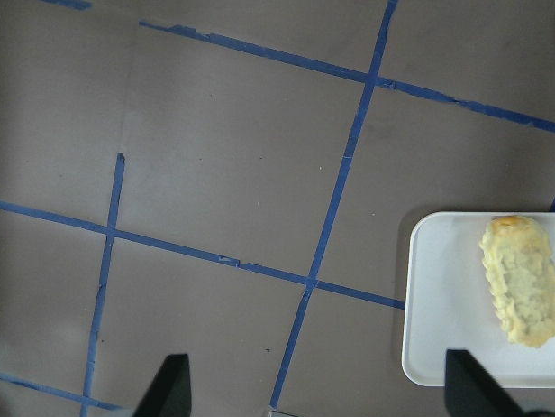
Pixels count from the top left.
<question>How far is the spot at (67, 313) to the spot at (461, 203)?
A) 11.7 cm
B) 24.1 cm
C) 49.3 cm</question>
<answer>C</answer>
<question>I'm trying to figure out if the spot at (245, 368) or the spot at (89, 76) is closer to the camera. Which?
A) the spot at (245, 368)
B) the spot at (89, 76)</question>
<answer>B</answer>
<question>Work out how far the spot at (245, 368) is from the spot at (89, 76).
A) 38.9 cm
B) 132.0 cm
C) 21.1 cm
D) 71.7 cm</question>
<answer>A</answer>
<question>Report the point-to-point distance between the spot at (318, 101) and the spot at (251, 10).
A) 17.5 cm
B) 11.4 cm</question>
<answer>B</answer>
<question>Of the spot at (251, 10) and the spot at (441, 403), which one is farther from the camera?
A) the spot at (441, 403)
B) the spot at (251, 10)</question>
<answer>A</answer>
